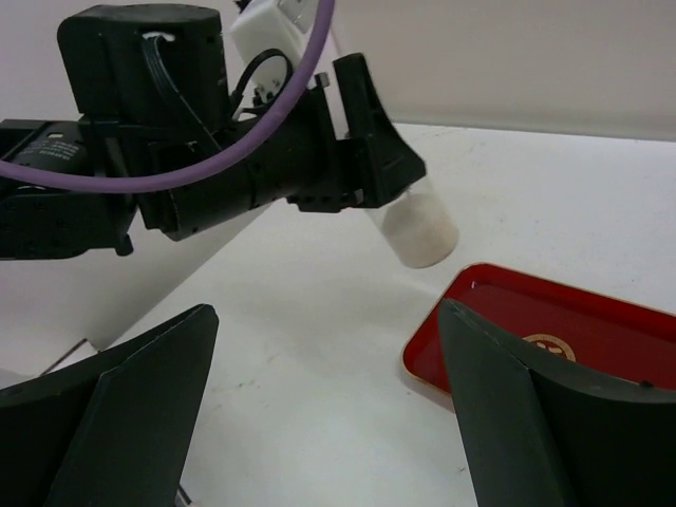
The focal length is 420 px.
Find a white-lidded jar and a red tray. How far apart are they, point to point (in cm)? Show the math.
White-lidded jar: pixel (416, 226), depth ≈ 37.7 cm
Red tray: pixel (625, 340), depth ≈ 38.1 cm
Difference in the image plane ≈ 22.2 cm
Depth difference = 38.1 − 37.7 = 0.4 cm
Straight-line distance = √(difference in the image plane² + depth difference²) = √(22.2² + 0.4²) = 22.2 cm
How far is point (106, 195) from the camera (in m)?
0.21
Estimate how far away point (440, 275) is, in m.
0.52
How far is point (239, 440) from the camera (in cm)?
45.4
